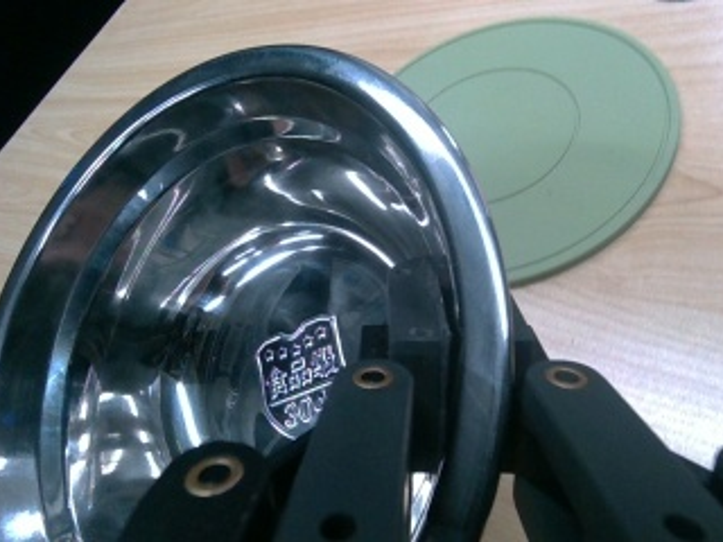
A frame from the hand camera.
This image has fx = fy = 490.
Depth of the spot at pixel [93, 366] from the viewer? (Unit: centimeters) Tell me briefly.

Roughly 18.2 cm from the viewpoint.

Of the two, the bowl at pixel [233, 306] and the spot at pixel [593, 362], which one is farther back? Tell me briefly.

The bowl at pixel [233, 306] sits farther back.

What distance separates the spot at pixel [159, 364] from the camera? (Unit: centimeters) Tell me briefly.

Depth: 18.6 cm.

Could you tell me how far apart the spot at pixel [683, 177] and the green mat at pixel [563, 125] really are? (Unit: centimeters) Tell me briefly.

They're about 5.4 cm apart.

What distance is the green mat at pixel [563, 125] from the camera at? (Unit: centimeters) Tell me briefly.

20.9 cm from the camera.

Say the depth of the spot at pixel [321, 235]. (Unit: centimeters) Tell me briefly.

17.4 cm or so.

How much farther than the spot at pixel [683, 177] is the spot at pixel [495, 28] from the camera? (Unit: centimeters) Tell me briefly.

Approximately 8.4 cm.

